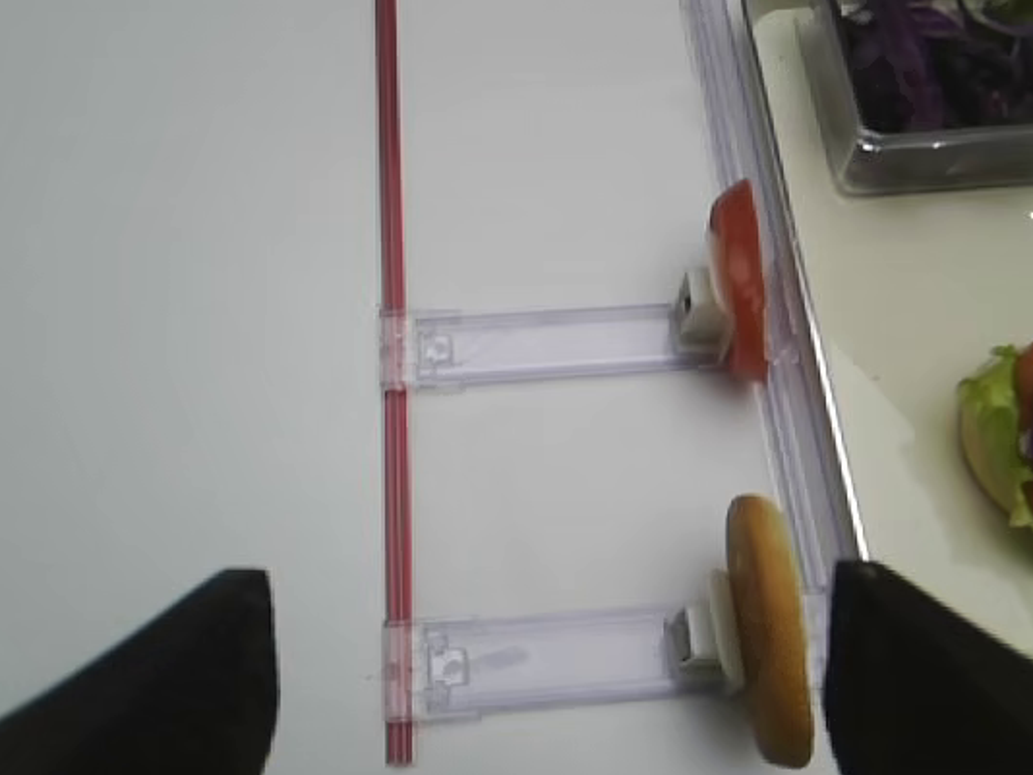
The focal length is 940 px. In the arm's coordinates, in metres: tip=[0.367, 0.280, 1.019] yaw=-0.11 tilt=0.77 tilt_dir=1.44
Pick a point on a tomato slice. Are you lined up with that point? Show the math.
Tomato slice: at (734, 221)
Where the gripper would land if lowered straight down: (528, 750)
Offset right in the picture ≈ 0.083 m
Offset up in the picture ≈ 0.199 m
Picture right, in the arm's axes = (cos(yaw), sin(yaw)) = (cos(-0.11), sin(-0.11)) = (0.994, -0.110)
Picture up, in the arm's axes = (-sin(yaw), cos(yaw)) = (0.110, 0.994)
Move = offset right × picture right + offset up × picture up = 0.083 × (0.994, -0.110) + 0.199 × (0.110, 0.994) = (0.104, 0.189) m
New position = tip + move = (0.367, 0.280) + (0.104, 0.189) = (0.471, 0.469) m
Distance to move = √(0.104² + 0.189²) = 0.216 m
Lined up (within 0.02 m)? 0.216 ≥ 0.02, so no
